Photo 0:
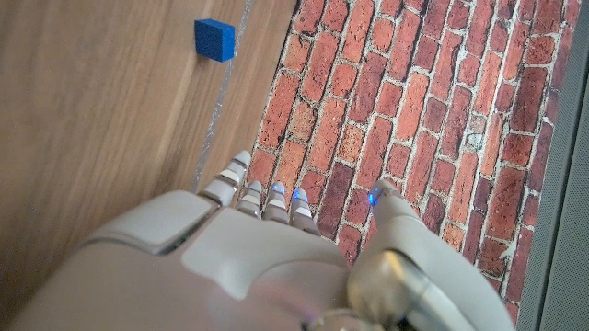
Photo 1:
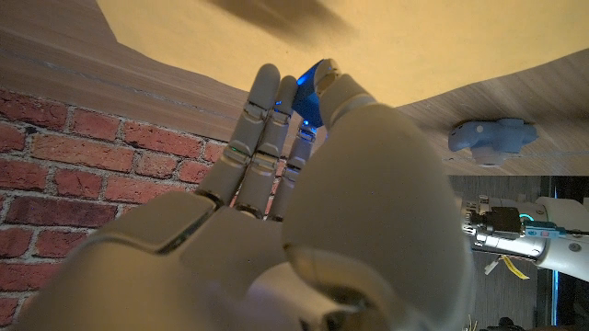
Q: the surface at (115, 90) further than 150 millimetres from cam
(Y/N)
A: Y.
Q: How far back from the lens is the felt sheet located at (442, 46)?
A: 157 millimetres, roughly.
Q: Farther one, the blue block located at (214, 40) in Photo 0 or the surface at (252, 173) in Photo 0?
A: I'd go with the surface at (252, 173) in Photo 0.
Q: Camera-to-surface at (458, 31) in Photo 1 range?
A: The depth is 143 millimetres.
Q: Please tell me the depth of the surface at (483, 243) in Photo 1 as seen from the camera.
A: I'd estimate 247 millimetres.
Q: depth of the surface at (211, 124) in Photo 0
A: Close to 263 millimetres.
